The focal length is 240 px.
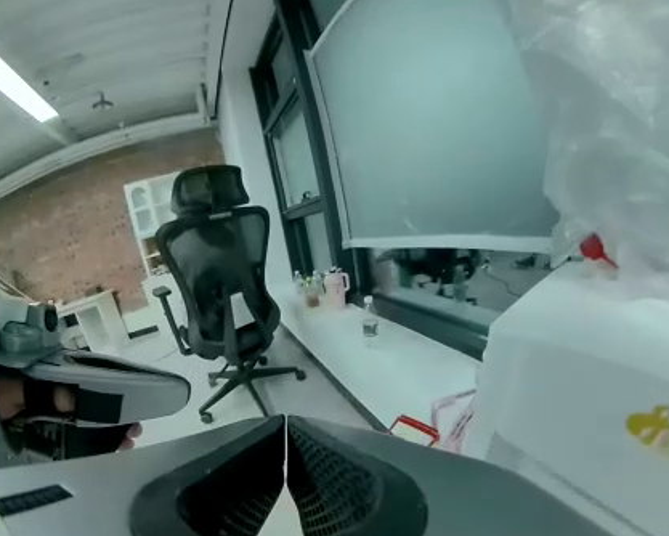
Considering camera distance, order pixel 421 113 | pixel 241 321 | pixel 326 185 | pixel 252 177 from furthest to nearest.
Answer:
pixel 252 177, pixel 326 185, pixel 241 321, pixel 421 113

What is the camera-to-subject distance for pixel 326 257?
206.4 centimetres

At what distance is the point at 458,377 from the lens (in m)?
0.737

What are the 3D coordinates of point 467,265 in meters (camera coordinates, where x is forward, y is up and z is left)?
(0.921, 0.018, -0.522)

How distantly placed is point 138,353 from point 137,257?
126.3cm

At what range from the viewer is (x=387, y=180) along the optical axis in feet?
3.662

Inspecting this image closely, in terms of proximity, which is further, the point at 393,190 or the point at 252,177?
the point at 252,177

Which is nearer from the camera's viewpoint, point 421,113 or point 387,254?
point 421,113

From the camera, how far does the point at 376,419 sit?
3.098ft

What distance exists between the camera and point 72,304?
175.9 cm

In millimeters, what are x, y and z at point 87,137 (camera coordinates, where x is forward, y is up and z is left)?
(1933, 1819, 2977)

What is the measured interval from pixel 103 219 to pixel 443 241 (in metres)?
3.551

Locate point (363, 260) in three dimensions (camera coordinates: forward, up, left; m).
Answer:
(1.551, 0.047, -0.183)

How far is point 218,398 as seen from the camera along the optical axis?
1.129m

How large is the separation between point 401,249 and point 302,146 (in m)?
1.100

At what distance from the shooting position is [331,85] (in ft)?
4.035

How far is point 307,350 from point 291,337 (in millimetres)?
391

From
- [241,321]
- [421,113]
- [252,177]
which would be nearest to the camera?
[421,113]

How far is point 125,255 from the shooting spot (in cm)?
238.4

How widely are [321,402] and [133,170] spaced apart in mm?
3330

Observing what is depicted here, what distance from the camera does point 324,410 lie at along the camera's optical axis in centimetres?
112.7

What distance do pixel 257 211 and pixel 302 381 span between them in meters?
1.045
